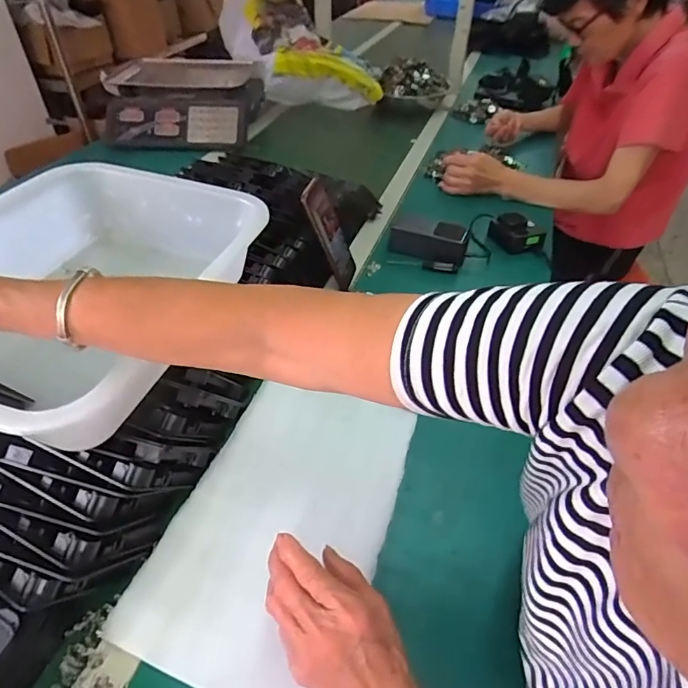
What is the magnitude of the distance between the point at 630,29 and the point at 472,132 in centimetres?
43.2

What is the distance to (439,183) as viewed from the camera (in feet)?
3.60

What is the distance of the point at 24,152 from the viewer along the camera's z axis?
186.7 centimetres

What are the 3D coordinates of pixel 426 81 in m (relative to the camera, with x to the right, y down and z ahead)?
(0.243, -0.774, 1.451)

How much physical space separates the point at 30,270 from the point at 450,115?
123.7 cm

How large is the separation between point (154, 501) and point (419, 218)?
61.7 centimetres

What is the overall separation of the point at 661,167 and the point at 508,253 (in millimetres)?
499

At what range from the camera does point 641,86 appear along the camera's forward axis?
3.311 feet

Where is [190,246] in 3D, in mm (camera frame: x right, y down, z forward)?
(-199, -126, 636)

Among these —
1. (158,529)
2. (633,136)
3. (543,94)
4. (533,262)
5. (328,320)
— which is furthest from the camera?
(543,94)

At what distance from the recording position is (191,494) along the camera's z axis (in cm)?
50.9

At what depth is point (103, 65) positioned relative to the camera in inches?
78.81

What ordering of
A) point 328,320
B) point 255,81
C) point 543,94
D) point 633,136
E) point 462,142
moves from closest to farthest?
1. point 328,320
2. point 633,136
3. point 255,81
4. point 462,142
5. point 543,94

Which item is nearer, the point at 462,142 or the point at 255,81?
the point at 255,81

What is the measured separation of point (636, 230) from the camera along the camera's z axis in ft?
4.19

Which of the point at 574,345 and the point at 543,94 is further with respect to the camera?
the point at 543,94

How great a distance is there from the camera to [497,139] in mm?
1313

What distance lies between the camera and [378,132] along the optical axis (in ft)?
4.78

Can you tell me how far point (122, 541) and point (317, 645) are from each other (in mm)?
204

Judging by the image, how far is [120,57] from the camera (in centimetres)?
220.2

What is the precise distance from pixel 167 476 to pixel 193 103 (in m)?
0.97

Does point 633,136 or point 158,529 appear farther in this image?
point 633,136

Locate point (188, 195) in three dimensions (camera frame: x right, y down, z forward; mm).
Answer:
(-193, -185, 612)
